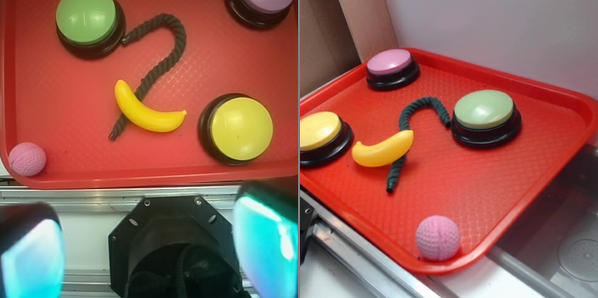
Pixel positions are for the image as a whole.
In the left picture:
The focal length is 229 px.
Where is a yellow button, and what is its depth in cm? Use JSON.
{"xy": [238, 128], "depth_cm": 24.9}
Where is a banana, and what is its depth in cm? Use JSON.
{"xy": [148, 112], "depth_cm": 25.9}
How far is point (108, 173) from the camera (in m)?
0.274
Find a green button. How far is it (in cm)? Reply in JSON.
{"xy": [87, 16], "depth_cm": 25.2}
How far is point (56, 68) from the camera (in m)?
0.283
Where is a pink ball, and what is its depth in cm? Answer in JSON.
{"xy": [27, 159], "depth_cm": 24.8}
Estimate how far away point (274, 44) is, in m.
0.286
